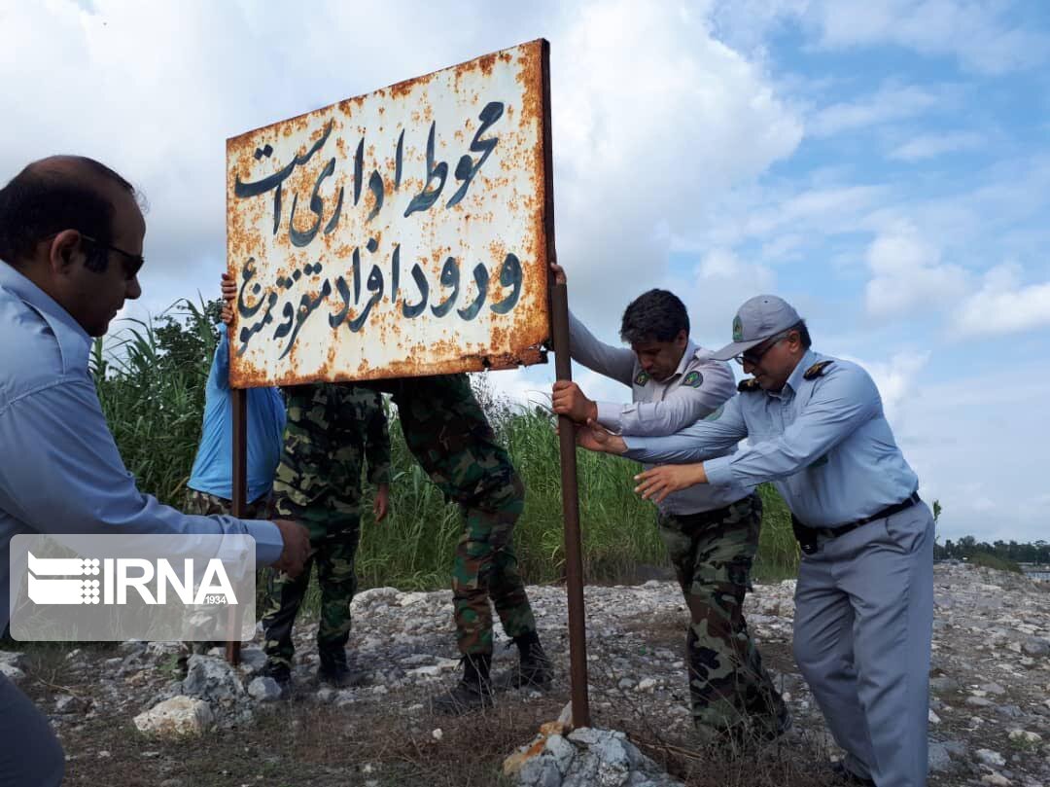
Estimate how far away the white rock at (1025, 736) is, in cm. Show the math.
Edges: (1008, 733), (1042, 739)
True span ≈ 15.8 cm
Span in the image = √((1042 − 1008)² + (739 − 733)²) = 35 px
Focal length ≈ 920 px
Depth = focal length × true span / span in the image = 920 × 15.8 / 35 = 415.3 cm
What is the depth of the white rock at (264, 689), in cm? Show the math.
Edges: (246, 690), (282, 690)
True span ≈ 16.3 cm
Span in the image = 282 − 246 = 36 px
Depth = focal length × true span / span in the image = 920 × 16.3 / 36 = 416.6 cm
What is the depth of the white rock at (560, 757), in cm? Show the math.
Edges: (550, 735), (569, 768)
True span ≈ 12.4 cm
Span in the image = √((569 − 550)² + (768 − 735)²) = 38 px
Depth = focal length × true span / span in the image = 920 × 12.4 / 38 = 300.2 cm
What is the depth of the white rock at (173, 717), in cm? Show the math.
Edges: (133, 723), (212, 712)
True span ≈ 34.6 cm
Span in the image = √((212 − 133)² + (723 − 712)²) = 80 px
Depth = focal length × true span / span in the image = 920 × 34.6 / 80 = 397.9 cm
